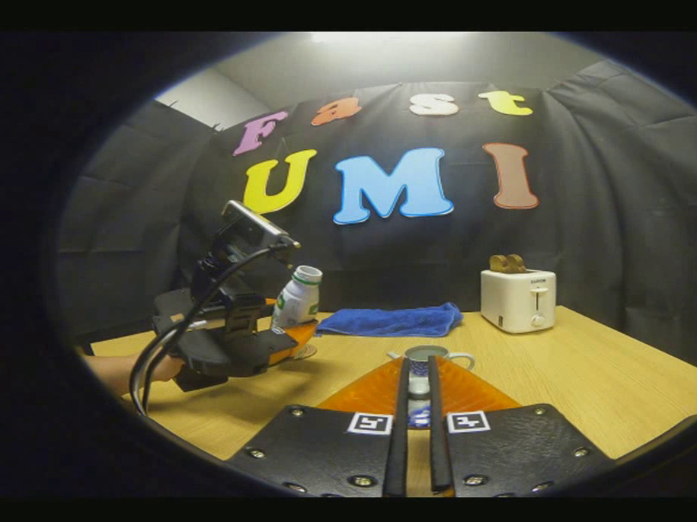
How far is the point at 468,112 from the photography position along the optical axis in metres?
0.624

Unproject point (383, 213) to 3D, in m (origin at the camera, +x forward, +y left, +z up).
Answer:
(0.719, -0.103, 0.165)

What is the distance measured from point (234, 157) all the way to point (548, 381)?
1388 mm

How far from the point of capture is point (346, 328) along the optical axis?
22.43 inches

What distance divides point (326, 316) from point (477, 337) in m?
0.491

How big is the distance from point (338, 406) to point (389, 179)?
29.03 inches

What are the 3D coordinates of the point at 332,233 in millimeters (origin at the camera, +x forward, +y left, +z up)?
(788, 54, 100)

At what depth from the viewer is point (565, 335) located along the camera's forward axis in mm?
320

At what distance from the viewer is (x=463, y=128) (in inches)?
24.80

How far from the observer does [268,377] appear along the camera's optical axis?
34.7cm

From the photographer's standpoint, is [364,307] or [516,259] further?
[364,307]

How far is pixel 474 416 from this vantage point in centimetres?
5.8

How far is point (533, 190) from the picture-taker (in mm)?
546

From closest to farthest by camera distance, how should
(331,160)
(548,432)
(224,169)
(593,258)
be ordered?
(548,432)
(593,258)
(331,160)
(224,169)

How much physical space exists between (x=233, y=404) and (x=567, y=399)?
0.427 meters

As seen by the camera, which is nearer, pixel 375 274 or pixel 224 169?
pixel 375 274

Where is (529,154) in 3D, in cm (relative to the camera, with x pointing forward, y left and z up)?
(54.1, -54.9, 40.9)

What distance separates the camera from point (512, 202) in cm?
57.5

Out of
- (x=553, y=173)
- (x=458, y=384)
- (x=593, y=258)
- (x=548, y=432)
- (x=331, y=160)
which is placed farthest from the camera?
(x=331, y=160)

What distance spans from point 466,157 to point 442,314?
21.48 inches

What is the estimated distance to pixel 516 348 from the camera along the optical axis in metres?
0.336

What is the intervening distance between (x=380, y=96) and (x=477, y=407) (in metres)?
1.088

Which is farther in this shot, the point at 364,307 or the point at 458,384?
the point at 364,307
